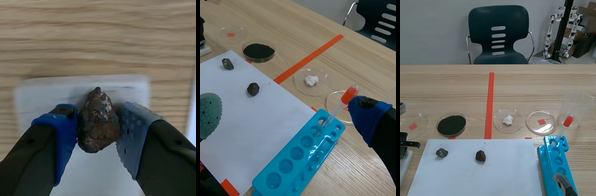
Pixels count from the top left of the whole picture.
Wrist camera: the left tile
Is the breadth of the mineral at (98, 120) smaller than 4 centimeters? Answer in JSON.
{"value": true}
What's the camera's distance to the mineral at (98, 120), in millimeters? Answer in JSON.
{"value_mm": 119}
